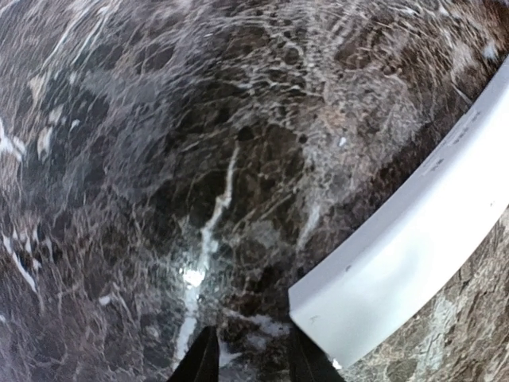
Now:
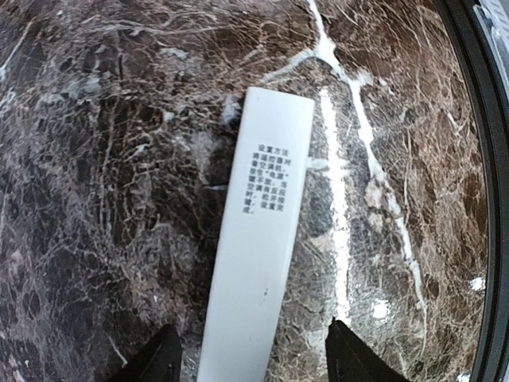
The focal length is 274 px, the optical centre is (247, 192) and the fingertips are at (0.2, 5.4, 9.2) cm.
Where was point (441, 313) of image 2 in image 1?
out of view
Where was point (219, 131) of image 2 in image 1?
[479, 57]
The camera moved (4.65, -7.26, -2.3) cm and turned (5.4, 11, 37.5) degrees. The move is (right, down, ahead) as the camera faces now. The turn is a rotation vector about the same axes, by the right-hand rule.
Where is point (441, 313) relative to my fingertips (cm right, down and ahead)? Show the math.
Same point in image 1: out of view, so can't triangulate
Depth by eye ≈ 13.0 cm
Right of the camera ≈ 12.1 cm
Down from the camera ≈ 7.6 cm
Offset = (right, down, depth) − fingertips = (12.1, 7.6, 13.0) − (0.2, 5.4, 9.2) = (11.9, 2.2, 3.8) cm
Would the fingertips close on that exact spot? no
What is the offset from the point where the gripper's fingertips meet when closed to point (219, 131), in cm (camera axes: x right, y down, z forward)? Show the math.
Same point in image 1: (479, 57)
Lens distortion: too large to triangulate
Depth by eye ≈ 13.0 cm
Right of the camera = (x − centre x) × depth ÷ focal length = (219 − 247) × 13.0 ÷ 274 = -1.3 cm
Down from the camera = (y − centre y) × depth ÷ focal length = (131 − 192) × 13.0 ÷ 274 = -2.9 cm
Offset = (right, down, depth) − fingertips = (-1.3, -2.9, 13.0) − (0.2, 5.4, 9.2) = (-1.5, -8.3, 3.8) cm
Would the fingertips close on that exact spot? no
